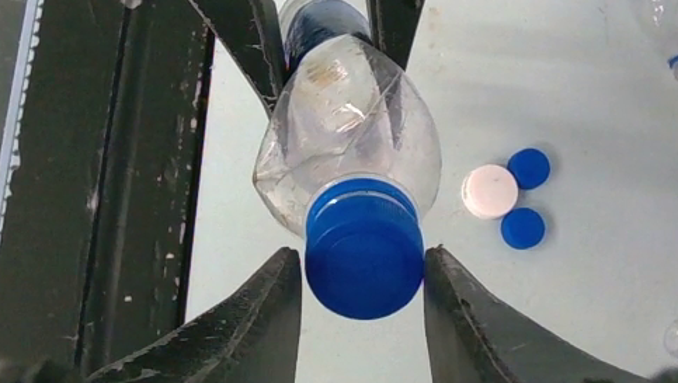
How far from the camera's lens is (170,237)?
0.42 meters

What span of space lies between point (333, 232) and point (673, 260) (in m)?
0.40

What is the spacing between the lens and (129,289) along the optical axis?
1.349 ft

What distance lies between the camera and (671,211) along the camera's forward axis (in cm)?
45.7

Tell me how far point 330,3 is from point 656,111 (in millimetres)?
334

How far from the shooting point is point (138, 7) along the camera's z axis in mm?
449

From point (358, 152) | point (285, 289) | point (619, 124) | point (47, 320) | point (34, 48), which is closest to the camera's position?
point (285, 289)

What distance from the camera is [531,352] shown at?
8.1 centimetres

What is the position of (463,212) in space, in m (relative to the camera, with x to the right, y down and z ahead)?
(0.092, 0.015, 0.443)

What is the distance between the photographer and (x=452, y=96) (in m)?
0.46

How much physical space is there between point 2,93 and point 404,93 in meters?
0.35

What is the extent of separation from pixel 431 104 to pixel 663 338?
245 millimetres

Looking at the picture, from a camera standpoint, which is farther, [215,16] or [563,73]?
[563,73]

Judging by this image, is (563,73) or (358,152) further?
(563,73)

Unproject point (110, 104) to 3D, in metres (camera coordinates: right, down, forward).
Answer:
(-0.161, -0.061, 0.431)

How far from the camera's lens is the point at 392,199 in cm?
15.1

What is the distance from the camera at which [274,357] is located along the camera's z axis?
10.9 cm

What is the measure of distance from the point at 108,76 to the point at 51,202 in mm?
97

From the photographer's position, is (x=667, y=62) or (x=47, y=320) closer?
(x=47, y=320)

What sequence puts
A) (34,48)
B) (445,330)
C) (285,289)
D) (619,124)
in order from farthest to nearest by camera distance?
(619,124), (34,48), (285,289), (445,330)

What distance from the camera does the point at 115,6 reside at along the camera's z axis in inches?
17.51

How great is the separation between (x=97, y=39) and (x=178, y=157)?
0.10 metres

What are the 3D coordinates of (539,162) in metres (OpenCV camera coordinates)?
(0.150, -0.022, 0.445)
